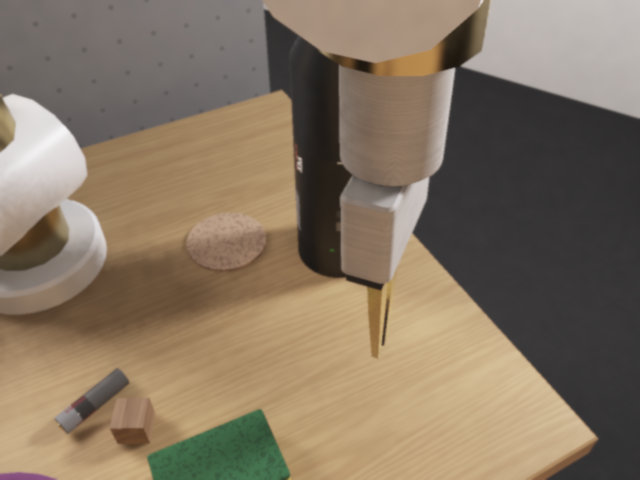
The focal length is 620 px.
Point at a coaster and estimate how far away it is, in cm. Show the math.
Position in the image: (226, 242)
Edges: (187, 242), (265, 242)
Size in the image = 265 - 187 = 78 px
True size ≈ 8.6 cm
Depth = focal length * true size / size in the image = 620 * 8.6 / 78 = 68.4 cm
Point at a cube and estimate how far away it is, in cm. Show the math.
Position in the image: (132, 421)
Edges: (132, 398), (132, 443)
Size in the image = 443 - 398 = 45 px
True size ≈ 3.7 cm
Depth = focal length * true size / size in the image = 620 * 3.7 / 45 = 51.0 cm
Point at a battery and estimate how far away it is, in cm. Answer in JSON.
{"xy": [91, 401], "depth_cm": 53.0}
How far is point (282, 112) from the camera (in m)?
0.863
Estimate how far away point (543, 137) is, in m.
2.212
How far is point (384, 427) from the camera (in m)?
0.529
